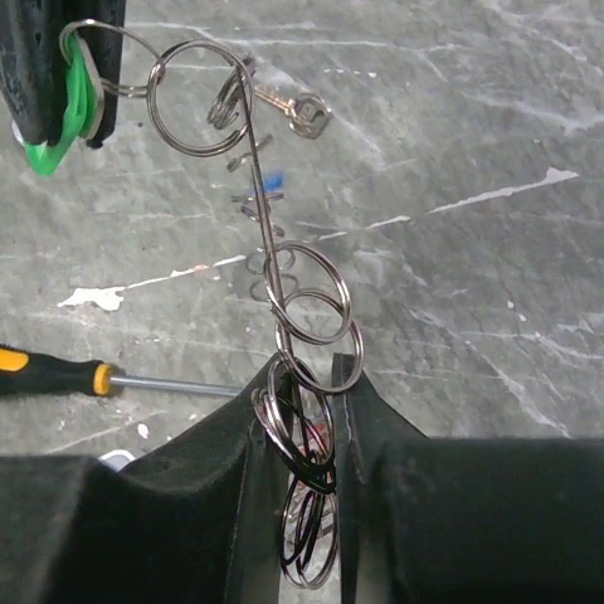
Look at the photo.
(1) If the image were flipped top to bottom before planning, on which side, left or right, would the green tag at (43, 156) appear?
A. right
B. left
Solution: B.
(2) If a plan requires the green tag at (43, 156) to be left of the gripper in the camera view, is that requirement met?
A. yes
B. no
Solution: A.
